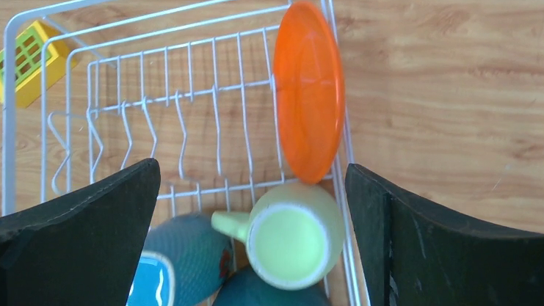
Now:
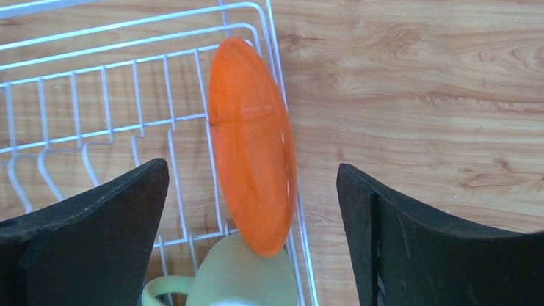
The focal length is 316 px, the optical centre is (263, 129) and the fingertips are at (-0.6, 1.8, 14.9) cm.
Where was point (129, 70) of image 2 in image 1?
[209, 47]
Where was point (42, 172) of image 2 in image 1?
[137, 128]
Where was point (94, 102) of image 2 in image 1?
[179, 74]
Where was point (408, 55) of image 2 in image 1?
[458, 33]
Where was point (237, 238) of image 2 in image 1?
[291, 185]
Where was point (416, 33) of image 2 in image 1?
[466, 13]
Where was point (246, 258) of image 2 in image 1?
[297, 192]
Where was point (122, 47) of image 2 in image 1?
[204, 24]
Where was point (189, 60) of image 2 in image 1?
[257, 40]
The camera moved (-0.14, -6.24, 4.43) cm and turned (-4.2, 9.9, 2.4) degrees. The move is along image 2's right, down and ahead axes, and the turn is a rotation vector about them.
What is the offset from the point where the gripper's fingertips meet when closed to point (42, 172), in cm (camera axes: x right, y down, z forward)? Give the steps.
In image 1: (137, 128)
Lens distortion: small
With the camera's turn undone = (137, 128) rotated by (4.2, -9.9, -2.4) degrees = (67, 111)
Parallax in y = 111 − 172 = -61 px
Pixels from centre = 111 − 129 = -18 px
Depth = (focal length × move down − pixels from centre × move ahead) ÷ parallax = (316 × (-6.24) − (-18) × 4.43) ÷ (-61) = (-1971.84 − (-79.74)) ÷ (-61) = -1892.1 ÷ (-61) = 31.0 cm
Right of the camera ≈ -22.0 cm
Down from the camera ≈ 4.2 cm
From the fingertips = (right, down, depth) − fingertips = (-22.0, 4.2, 31.0) − (-0.6, 1.8, 14.9) = (-21.4, 2.4, 16.1) cm
Between the fingers? no
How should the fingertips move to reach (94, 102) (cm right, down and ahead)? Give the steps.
In image 1: (179, 74)
Lens distortion: small
With the camera's turn undone = (179, 74) rotated by (4.2, -9.9, -2.4) degrees = (112, 50)
Parallax in y = 50 − 102 = -52 px
Pixels from centre = 50 − 129 = -79 px
Depth = (focal length × move down − pixels from centre × move ahead) ÷ parallax = (316 × (-6.24) − (-79) × 4.43) ÷ (-52) = (-1971.84 − (-349.97)) ÷ (-52) = -1621.87 ÷ (-52) = 31.2 cm
Right of the camera = (x − centre x) × depth ÷ focal length = (94 − 263) × 31.2 ÷ 316 = -16.7 cm
Down from the camera = (y − centre y) × depth ÷ focal length = (102 − 129) × 31.2 ÷ 316 = -2.7 cm
From the fingertips = (right, down, depth) − fingertips = (-16.7, -2.7, 31.2) − (-0.6, 1.8, 14.9) = (-16.1, -4.5, 16.3) cm
Between the fingers? no
